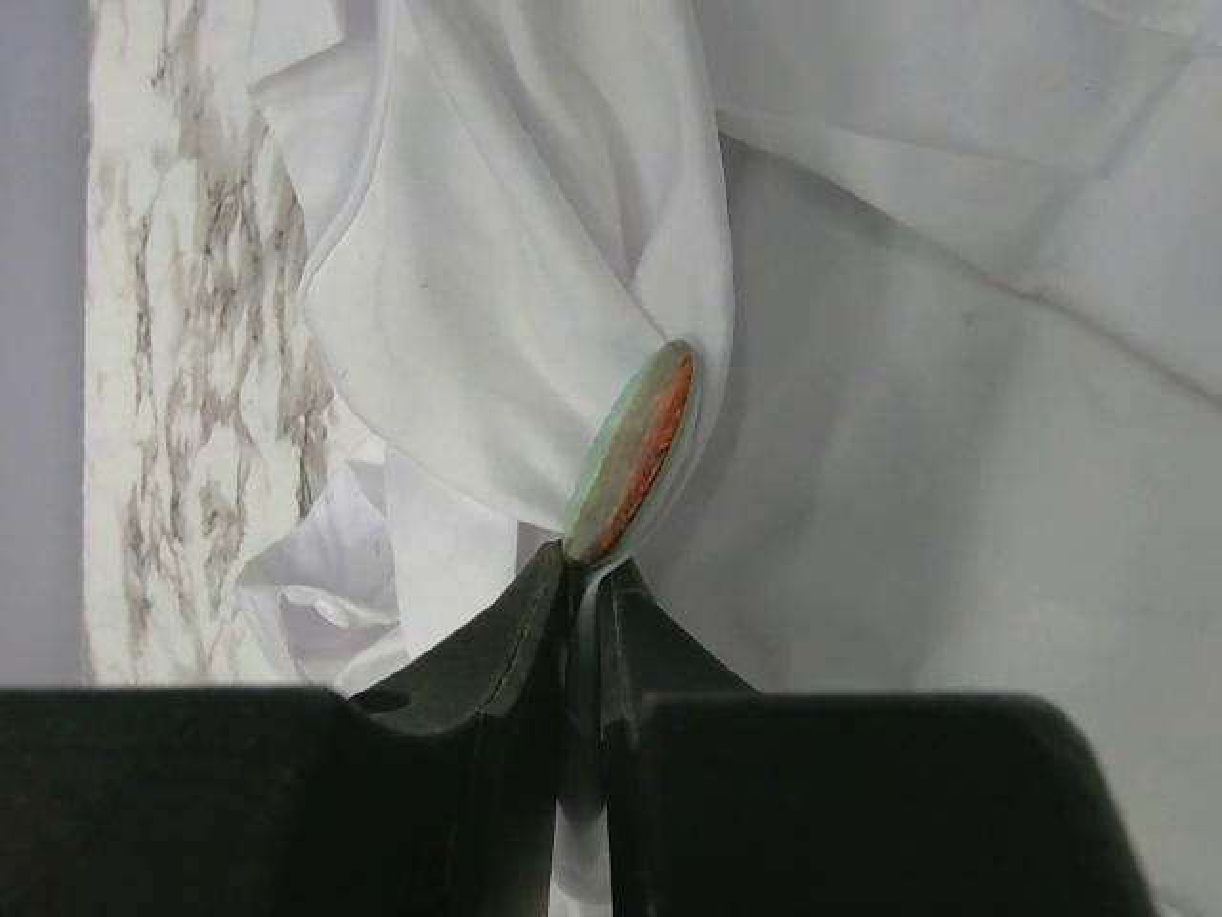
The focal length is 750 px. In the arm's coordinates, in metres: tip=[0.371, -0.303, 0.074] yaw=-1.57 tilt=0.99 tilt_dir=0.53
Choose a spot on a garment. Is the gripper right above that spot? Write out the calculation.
Garment: pixel (951, 459)
Spot straight below the gripper: (715, 531)
Offset right in the image ≈ 0.056 m
Offset up in the image ≈ 0.020 m
Image right, in the arm's axes = (cos(yaw), sin(yaw)) = (cos(-1.57), sin(-1.57)) = (0.001, -1.000)
Image up, in the arm's axes = (-sin(yaw), cos(yaw)) = (1.000, 0.001)
Move = offset right · image right + offset up · image up = 0.056 · (0.001, -1.000) + 0.020 · (1.000, 0.001) = (0.020, -0.056) m
Goal = tip + move = (0.371, -0.303) + (0.020, -0.056) = (0.391, -0.359) m
Length of the move = √(0.020² + (-0.056)²) = 0.059 m
Lined up (within 0.02 m)? 0.059 ≥ 0.02, so no
